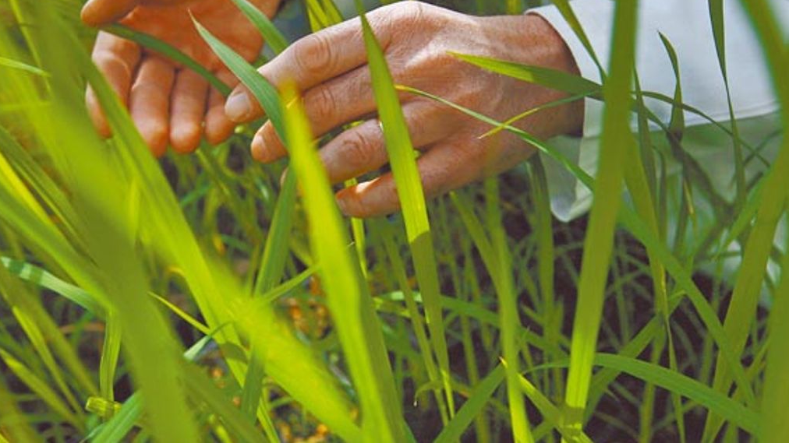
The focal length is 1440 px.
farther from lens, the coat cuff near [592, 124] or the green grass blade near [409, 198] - the coat cuff
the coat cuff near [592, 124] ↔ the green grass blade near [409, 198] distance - 12 in
